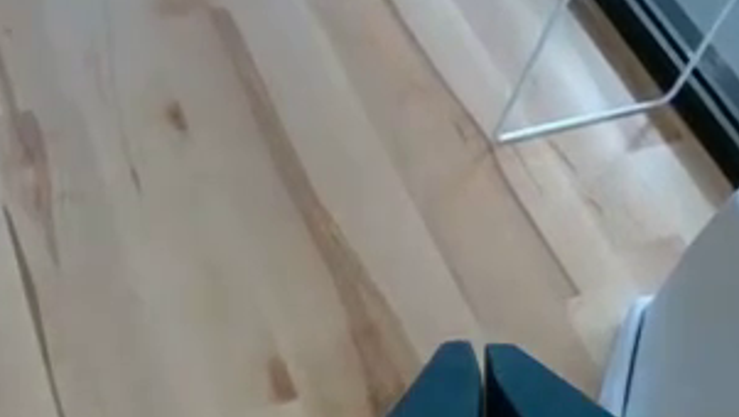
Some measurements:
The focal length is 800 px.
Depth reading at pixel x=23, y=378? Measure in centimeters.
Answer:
31.0 cm.
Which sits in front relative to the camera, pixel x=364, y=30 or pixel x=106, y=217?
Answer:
Pixel x=106, y=217.
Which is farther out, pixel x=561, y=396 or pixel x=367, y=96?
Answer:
Pixel x=367, y=96.
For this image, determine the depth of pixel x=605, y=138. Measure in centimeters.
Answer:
43.9 cm.
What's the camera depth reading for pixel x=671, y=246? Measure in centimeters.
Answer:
40.3 cm.
